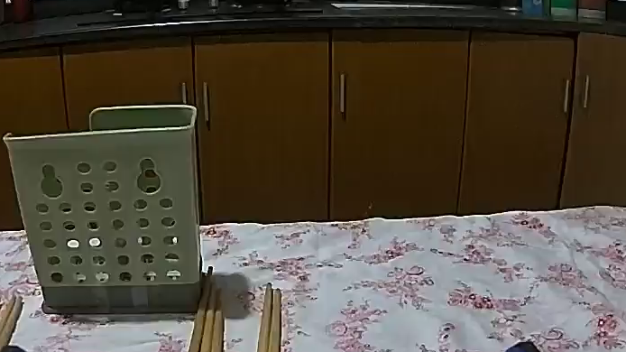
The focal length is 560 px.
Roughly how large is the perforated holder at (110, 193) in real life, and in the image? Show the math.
Real span ≈ 15.7 cm
Opposite edges: (100, 108), (106, 311)
Apparent span = √((106 - 100)² + (311 - 108)²) = 203 px
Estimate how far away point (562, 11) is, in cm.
179.7
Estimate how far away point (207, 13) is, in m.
1.554
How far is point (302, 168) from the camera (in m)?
1.636
